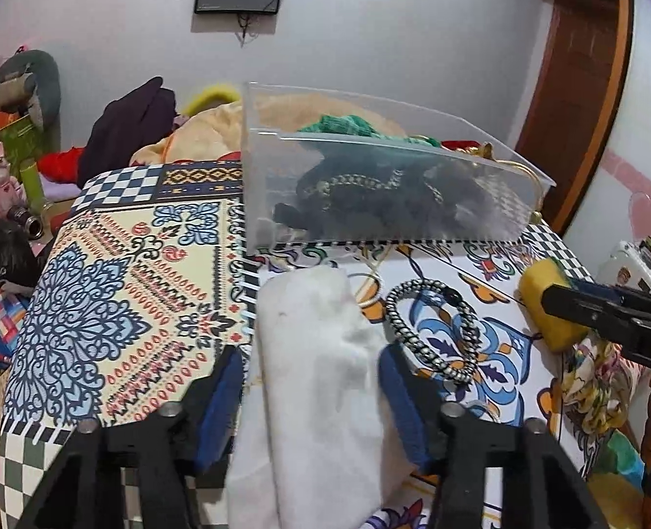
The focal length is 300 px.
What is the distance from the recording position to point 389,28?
4.035 feet

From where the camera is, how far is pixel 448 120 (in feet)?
1.004

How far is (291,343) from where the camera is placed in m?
0.101

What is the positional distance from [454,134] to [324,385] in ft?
1.113

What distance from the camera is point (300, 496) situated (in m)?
0.070

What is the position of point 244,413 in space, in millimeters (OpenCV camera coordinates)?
(-28, 53, 94)

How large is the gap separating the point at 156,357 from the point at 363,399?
92mm

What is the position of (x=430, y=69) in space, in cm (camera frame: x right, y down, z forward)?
(64.5, -117.8, 144.7)

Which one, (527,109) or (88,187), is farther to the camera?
(527,109)

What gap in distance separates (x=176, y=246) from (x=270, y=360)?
0.114 m

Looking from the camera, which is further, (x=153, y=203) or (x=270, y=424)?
(x=153, y=203)

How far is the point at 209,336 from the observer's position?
13.0cm

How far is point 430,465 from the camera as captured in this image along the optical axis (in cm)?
6.0

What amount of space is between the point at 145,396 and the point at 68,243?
0.459ft

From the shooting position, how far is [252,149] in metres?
0.130

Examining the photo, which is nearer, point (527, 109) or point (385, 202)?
point (385, 202)

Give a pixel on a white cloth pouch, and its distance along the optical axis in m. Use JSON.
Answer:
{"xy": [317, 375], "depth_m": 0.095}

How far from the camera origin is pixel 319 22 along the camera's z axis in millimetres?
1142
